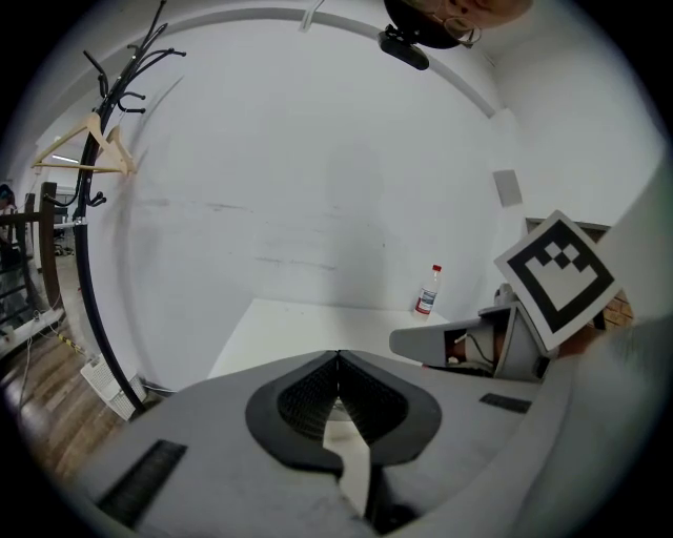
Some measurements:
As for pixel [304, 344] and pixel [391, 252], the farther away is pixel [391, 252].
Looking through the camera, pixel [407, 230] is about 59.8 cm away.
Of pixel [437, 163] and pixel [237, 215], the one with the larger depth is pixel [437, 163].
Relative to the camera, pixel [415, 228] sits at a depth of 60.5 cm.
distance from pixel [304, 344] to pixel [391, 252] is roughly 45.5 cm
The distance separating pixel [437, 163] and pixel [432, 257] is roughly 43.8 cm.
